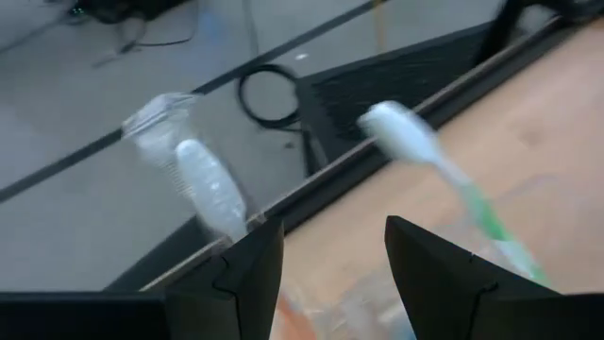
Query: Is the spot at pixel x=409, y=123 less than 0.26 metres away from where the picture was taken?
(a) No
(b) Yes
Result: b
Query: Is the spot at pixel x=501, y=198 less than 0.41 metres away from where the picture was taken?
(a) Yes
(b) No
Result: a
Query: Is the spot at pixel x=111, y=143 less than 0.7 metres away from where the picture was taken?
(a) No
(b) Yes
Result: a
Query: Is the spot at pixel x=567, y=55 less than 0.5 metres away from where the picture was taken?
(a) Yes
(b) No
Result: a
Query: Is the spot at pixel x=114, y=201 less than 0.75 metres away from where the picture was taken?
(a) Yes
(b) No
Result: b
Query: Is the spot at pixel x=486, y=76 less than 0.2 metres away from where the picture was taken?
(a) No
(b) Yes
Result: a
